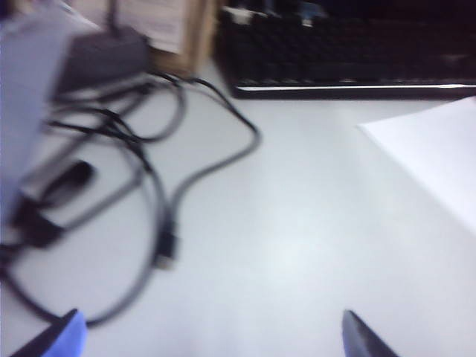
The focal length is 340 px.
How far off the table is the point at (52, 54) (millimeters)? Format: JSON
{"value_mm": 53}

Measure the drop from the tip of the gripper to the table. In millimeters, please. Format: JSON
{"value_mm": 95}

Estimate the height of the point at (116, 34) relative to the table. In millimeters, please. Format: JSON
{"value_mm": 51}

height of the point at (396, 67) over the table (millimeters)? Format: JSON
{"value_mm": 36}

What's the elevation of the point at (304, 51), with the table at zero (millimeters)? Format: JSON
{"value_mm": 37}

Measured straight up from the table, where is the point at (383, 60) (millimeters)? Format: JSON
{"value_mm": 38}

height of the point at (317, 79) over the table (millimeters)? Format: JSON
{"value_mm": 24}

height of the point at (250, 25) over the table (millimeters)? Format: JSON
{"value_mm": 38}

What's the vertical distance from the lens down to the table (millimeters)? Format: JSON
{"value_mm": 189}

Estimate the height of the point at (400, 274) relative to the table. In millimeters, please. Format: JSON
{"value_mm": 0}

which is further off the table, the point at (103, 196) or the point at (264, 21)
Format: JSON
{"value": "point at (264, 21)"}

